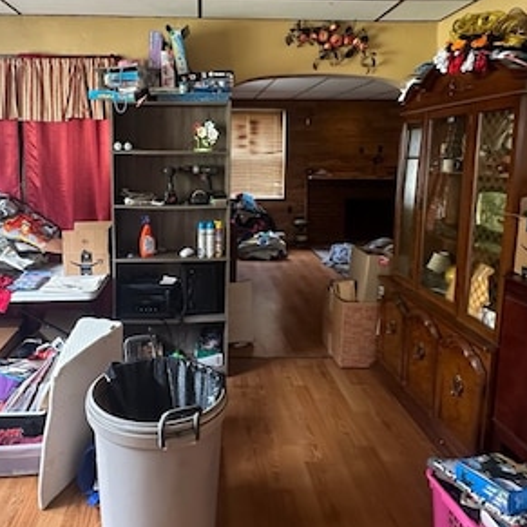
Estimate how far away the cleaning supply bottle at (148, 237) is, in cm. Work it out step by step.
Edges: (146, 216), (148, 258)
Actual size ≈ 26.8 cm
Size in the image = √((148 - 146)² + (258 - 216)²) = 42 px
Focal length ≈ 460 px
Depth = focal length · actual size / size in the image = 460 · 26.8 / 42 = 293.5 cm
